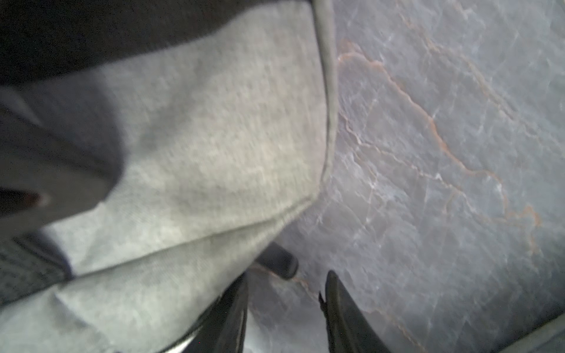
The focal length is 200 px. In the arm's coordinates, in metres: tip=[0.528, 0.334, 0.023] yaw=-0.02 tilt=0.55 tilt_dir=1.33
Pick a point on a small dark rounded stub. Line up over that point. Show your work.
Small dark rounded stub: pixel (277, 259)
Where the gripper would land: (281, 283)
Error right in the picture ≈ -0.002 m
Error up in the picture ≈ 0.011 m
Picture right, in the arm's axes = (cos(yaw), sin(yaw)) = (cos(-0.02), sin(-0.02)) = (1.000, -0.020)
Picture up, in the arm's axes = (-sin(yaw), cos(yaw)) = (0.020, 1.000)
Move = error right * picture right + error up * picture up = -0.002 * (1.000, -0.020) + 0.011 * (0.020, 1.000) = (-0.002, 0.011) m
Target = tip + move = (0.528, 0.334) + (-0.002, 0.011) = (0.526, 0.345) m
Distance to move = sqrt((-0.002)^2 + 0.011^2) = 0.011 m
Lined up before moving (within 0.02 m)? 0.011 < 0.02, so yes
